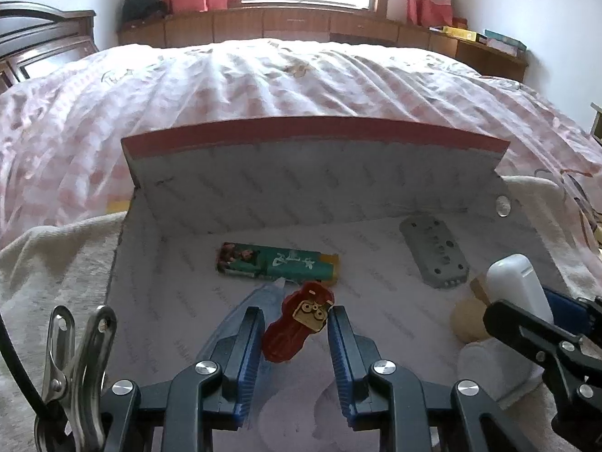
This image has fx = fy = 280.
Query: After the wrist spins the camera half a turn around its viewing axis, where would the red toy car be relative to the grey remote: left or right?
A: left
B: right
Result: B: right
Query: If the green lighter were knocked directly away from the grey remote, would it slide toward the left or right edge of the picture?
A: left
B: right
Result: A: left
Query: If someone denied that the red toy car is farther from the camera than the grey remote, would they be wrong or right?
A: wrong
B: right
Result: B: right
